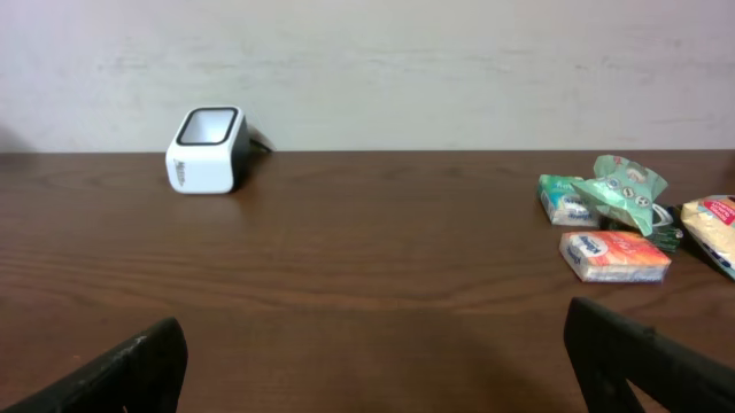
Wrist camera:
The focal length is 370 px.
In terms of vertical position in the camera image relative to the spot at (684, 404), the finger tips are further up.
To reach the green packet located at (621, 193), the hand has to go right.
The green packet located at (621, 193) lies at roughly 365mm from the camera.
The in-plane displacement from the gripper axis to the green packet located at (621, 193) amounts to 253mm to the right and 70mm down.
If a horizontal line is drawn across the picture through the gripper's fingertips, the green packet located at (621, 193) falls above it.
